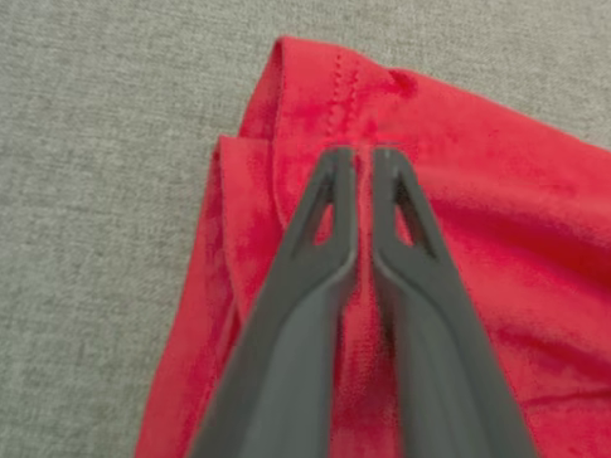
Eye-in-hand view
**Is pixel (30, 111) nearer to the camera than pixel (23, 360), or the other way round?**
pixel (23, 360)

**Compare the depth of pixel (8, 74) and pixel (132, 396). Which is farther?**
pixel (8, 74)

**Camera distance of pixel (541, 50)? Round it. Say it as you would aloud.**
nineteen centimetres

**Work out how far pixel (174, 233) is from the camera's viewpoint. Round it. Say it as you would aloud.**
fourteen centimetres

